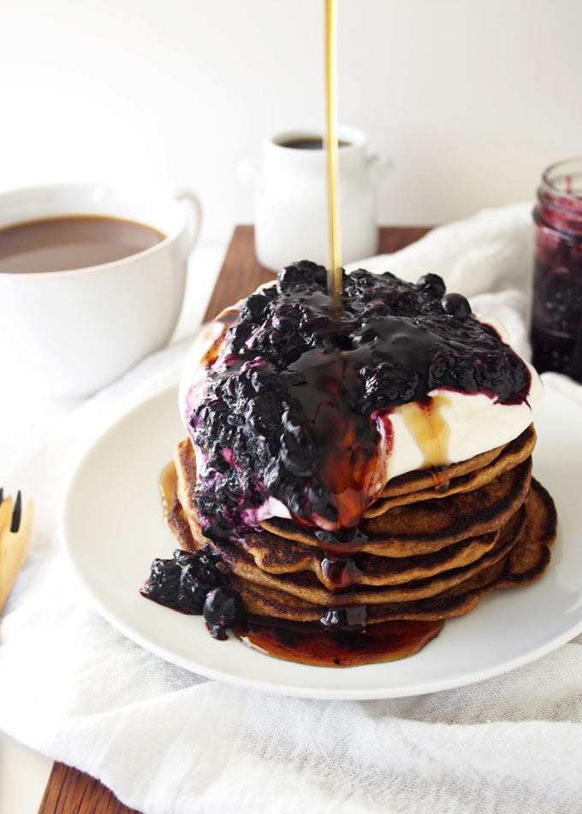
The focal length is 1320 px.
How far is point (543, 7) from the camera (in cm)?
61.0
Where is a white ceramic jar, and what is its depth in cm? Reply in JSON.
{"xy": [308, 198], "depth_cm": 58.6}
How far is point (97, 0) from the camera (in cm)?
62.6
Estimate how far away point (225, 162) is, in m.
0.681
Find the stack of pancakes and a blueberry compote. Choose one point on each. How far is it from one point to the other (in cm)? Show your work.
Stack of pancakes: at (394, 542), depth: about 37.5 cm
Blueberry compote: at (320, 439), depth: about 36.3 cm
Offset in the image plane: about 3.7 cm
Depth offset = 37.5 - 36.3 = 1.2 cm
Total distance = sqrt(offset in the image plane^2 + depth offset^2) = sqrt(3.7^2 + 1.2^2) = 3.9 cm
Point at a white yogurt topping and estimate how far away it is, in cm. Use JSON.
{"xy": [405, 449], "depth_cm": 36.8}
